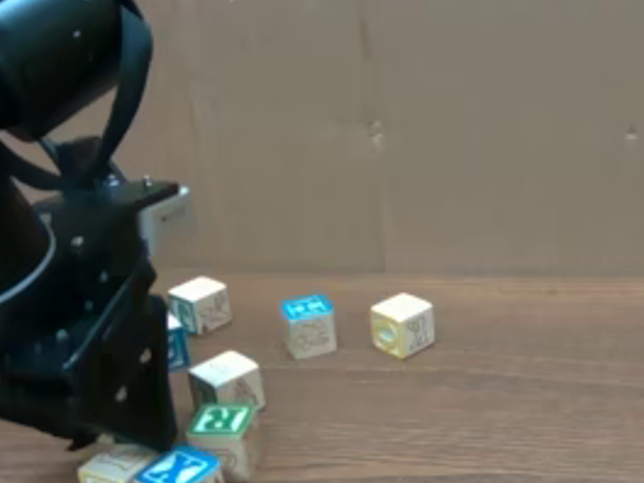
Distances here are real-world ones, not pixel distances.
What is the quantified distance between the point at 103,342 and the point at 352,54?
340 millimetres

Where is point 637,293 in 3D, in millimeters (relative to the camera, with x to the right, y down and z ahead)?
(237, 39, 565)

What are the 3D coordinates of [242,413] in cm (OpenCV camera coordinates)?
(-4.0, 9.0, 42.2)

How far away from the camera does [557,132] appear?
22.53 inches

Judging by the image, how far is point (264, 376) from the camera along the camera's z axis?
0.52 metres

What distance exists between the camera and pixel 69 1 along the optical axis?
30.6cm

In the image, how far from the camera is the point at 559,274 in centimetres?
61.0

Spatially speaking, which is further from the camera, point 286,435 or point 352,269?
point 352,269

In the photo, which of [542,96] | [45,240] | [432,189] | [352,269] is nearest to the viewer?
[45,240]

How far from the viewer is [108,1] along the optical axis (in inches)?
12.35

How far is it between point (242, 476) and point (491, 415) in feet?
0.47

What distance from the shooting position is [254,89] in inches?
25.05

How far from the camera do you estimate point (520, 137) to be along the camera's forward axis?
58.2 cm

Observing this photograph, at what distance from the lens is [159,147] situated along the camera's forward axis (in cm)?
68.3

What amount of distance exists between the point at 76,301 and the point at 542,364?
0.936 feet

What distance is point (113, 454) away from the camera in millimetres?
401

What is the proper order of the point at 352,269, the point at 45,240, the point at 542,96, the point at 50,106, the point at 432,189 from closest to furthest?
the point at 50,106 → the point at 45,240 → the point at 542,96 → the point at 432,189 → the point at 352,269

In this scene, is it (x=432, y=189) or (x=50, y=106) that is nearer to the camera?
(x=50, y=106)

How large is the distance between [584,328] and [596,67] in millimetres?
186

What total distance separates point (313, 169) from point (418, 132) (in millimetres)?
92

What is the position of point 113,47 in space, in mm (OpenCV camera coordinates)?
(-75, -71, 317)

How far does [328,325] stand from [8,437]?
20.0cm

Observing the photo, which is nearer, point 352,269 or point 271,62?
point 271,62
